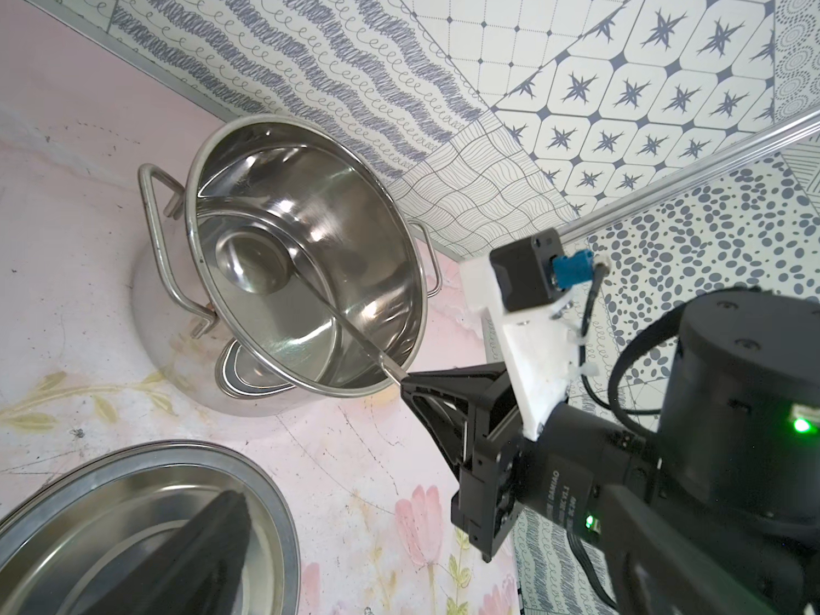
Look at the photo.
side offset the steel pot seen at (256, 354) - 11.9 centimeters left
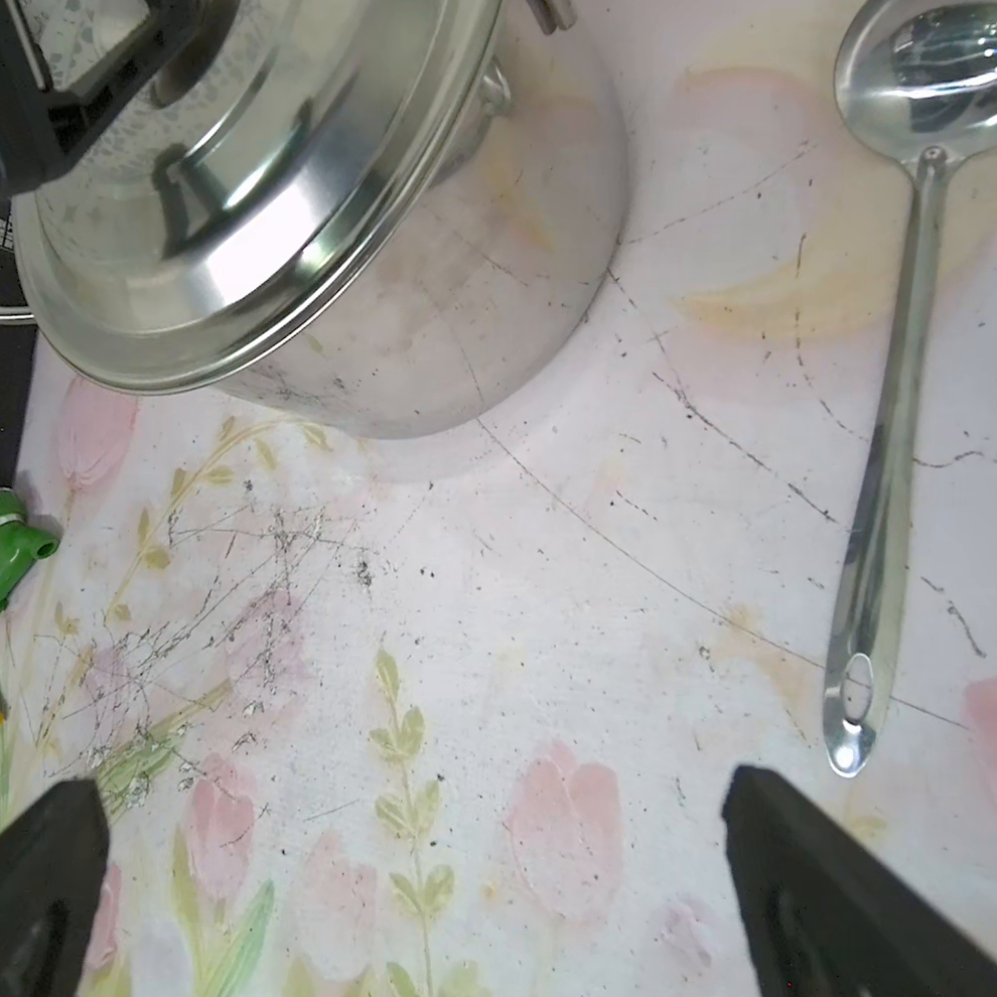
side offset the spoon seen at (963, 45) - 19.6 centimeters right
